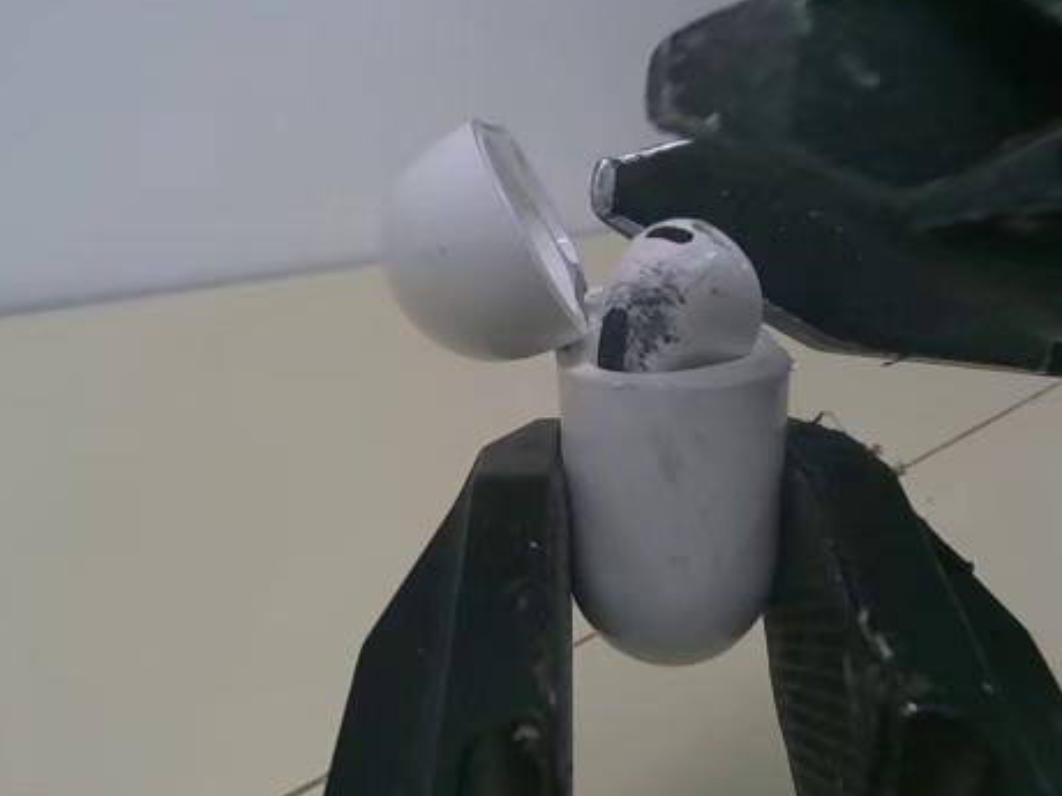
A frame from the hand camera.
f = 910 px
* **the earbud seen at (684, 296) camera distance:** 7.8 cm
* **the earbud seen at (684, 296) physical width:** 1.4 cm
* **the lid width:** 1.6 cm
